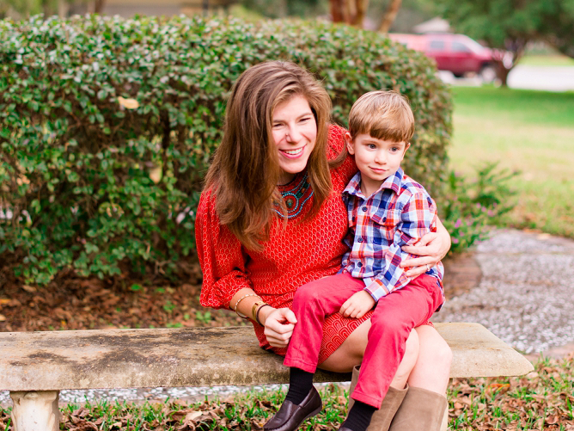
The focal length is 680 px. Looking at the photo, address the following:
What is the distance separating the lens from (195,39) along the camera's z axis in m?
4.09

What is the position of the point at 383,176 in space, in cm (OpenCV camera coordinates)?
(36, -14, 256)

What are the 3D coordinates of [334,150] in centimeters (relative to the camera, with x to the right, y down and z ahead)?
(19, -27, 280)

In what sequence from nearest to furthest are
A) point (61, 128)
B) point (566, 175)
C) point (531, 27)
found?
point (61, 128)
point (566, 175)
point (531, 27)

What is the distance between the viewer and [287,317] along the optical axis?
242 centimetres

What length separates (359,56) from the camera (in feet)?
14.6

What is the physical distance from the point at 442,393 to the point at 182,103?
2414 mm

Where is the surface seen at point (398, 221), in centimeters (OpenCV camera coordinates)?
(41, 2, 255)

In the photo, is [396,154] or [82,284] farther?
[82,284]

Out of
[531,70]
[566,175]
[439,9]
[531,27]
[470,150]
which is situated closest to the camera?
[566,175]

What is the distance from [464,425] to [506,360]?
779mm

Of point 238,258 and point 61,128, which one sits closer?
point 238,258

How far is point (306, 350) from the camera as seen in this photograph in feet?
7.85

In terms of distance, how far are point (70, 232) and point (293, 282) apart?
211 centimetres

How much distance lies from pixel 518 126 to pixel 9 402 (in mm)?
14026

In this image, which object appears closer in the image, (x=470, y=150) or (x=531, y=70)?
(x=470, y=150)

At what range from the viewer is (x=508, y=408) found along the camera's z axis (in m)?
3.39

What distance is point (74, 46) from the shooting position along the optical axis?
3.91 m

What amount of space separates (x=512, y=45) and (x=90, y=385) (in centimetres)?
2858

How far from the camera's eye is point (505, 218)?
7.14m

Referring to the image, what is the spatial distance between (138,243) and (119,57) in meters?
1.14

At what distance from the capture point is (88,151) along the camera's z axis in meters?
4.11

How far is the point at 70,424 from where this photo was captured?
3095 mm
